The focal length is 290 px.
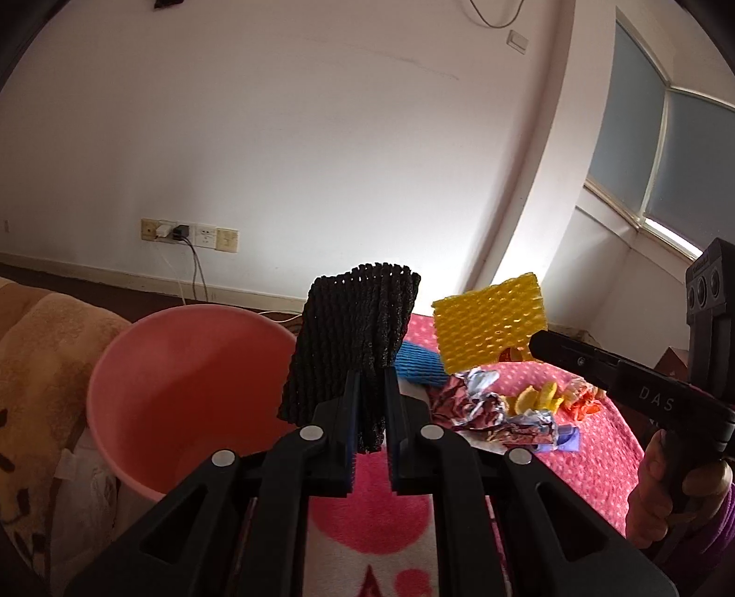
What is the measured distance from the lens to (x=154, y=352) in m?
0.246

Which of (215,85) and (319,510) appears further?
(215,85)

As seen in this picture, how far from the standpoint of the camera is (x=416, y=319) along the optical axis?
41.0 centimetres

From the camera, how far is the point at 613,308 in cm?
147.4

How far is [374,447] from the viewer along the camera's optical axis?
0.111 metres

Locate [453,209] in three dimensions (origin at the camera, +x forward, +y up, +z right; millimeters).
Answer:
(1011, 337, 323)

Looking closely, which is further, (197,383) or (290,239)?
(290,239)

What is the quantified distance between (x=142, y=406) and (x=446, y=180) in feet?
3.435

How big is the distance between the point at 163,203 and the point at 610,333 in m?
2.620

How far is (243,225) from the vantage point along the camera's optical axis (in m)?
0.935

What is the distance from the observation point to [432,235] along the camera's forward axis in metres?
1.061

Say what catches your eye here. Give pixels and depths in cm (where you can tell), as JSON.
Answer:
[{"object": "black foam net", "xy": [355, 350]}, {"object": "yellow net", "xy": [490, 322]}, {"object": "pink basin", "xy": [183, 393], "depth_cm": 28.9}]

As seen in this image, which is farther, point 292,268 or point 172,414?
point 292,268

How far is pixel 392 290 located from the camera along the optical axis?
136mm

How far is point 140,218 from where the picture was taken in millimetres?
829

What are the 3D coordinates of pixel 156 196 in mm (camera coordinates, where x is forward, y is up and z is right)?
(801, 381, -779)

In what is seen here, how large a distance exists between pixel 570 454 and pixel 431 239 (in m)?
0.918

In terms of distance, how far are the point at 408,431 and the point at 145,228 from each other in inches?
47.78
